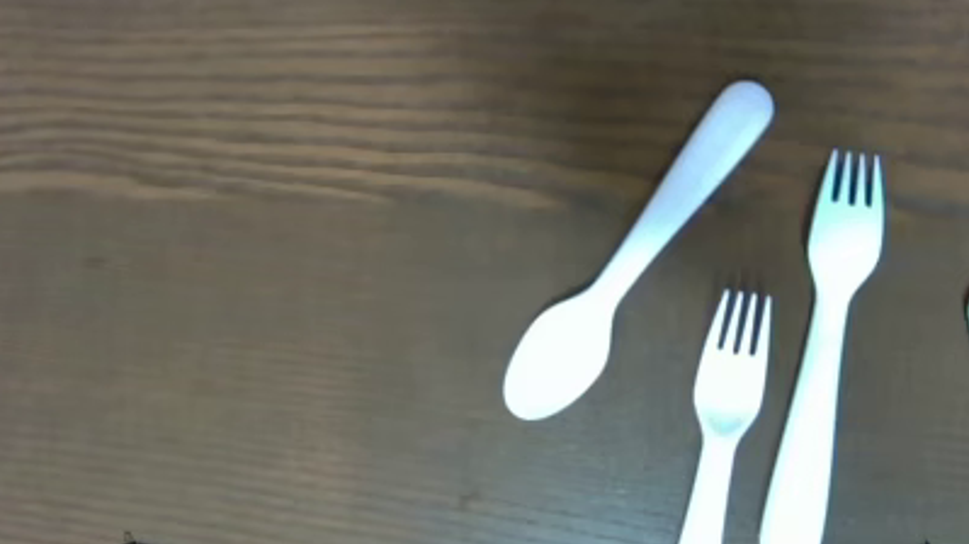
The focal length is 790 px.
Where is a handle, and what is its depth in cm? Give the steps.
Position in the image: (729, 129)
Edges: (604, 296), (762, 86)
Span in pixels = sqrt((762 - 604)^2 + (296 - 86)^2) = 263 px
Physical span: about 10.4 cm
Distance = focal length * physical span / span in pixels = 790 * 10.4 / 263 = 31.2 cm
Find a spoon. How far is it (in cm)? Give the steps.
Position in the image: (562, 350)
Edges: (517, 413), (762, 87)
Span in pixels = sqrt((762 - 517)^2 + (413 - 87)^2) = 408 px
Physical span: about 16.2 cm
Distance = focal length * physical span / span in pixels = 790 * 16.2 / 408 = 31.4 cm
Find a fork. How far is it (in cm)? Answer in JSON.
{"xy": [848, 212], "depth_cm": 29.8}
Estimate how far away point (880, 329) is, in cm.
29.8
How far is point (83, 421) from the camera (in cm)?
35.7
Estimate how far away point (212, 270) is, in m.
0.352
